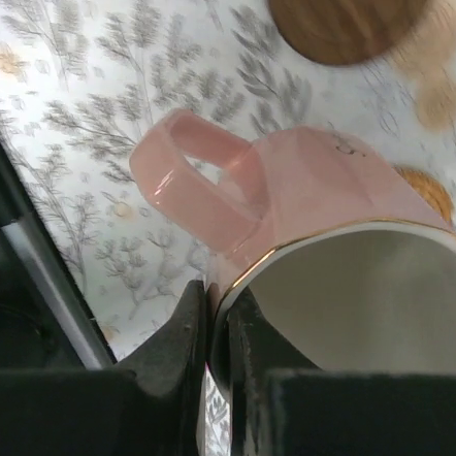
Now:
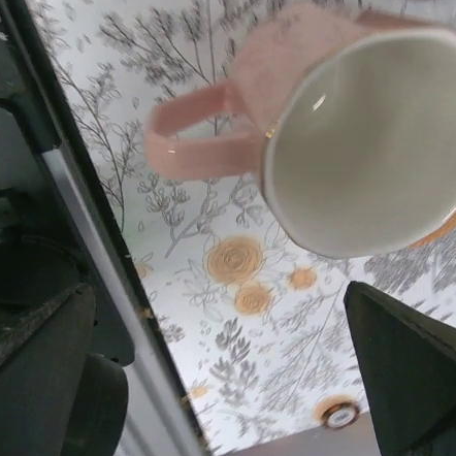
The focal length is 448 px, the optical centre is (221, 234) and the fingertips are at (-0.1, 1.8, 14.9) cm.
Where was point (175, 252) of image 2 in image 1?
[139, 314]
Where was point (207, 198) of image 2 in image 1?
[164, 261]
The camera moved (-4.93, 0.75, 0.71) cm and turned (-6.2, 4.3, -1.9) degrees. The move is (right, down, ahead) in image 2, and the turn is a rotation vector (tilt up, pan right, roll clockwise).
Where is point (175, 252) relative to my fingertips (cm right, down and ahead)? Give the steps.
In image 1: (139, 314)
Lens distortion: small
Without the rotation = (139, 314) rotated by (6.2, -4.3, 1.9) degrees = (103, 262)
Shift in x = 103 - 175 = -72 px
Pixels from centre = 103 - 221 = -118 px
Depth = (focal length * move right - pixels from centre * move ahead) / shift = (448 * (-4.93) - (-118) * 0.71) / (-72) = (-2208.64 - (-83.78)) / (-72) = -2124.86 / (-72) = 29.5 cm
Right of the camera = (x - centre x) * depth / focal length = (175 - 221) * 29.5 / 448 = -3.0 cm
Down from the camera = (y - centre y) * depth / focal length = (252 - 234) * 29.5 / 448 = 1.2 cm
Offset = (right, down, depth) - fingertips = (-3.0, 1.2, 29.5) - (-0.1, 1.8, 14.9) = (-2.9, -0.6, 14.6) cm
Between the fingers? no
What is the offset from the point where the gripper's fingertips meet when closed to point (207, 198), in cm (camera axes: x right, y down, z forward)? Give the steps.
In image 1: (164, 261)
Lens distortion: small
Without the rotation = (164, 261) rotated by (6.2, -4.3, 1.9) degrees = (129, 210)
Shift in x = 129 - 207 = -78 px
Pixels from centre = 129 - 221 = -92 px
Depth = (focal length * move right - pixels from centre * move ahead) / shift = (448 * (-4.93) - (-92) * 0.71) / (-78) = (-2208.64 - (-65.32)) / (-78) = -2143.32 / (-78) = 27.5 cm
Right of the camera = (x - centre x) * depth / focal length = (207 - 221) * 27.5 / 448 = -0.9 cm
Down from the camera = (y - centre y) * depth / focal length = (198 - 234) * 27.5 / 448 = -2.2 cm
Offset = (right, down, depth) - fingertips = (-0.9, -2.2, 27.5) - (-0.1, 1.8, 14.9) = (-0.8, -4.0, 12.6) cm
Between the fingers? no
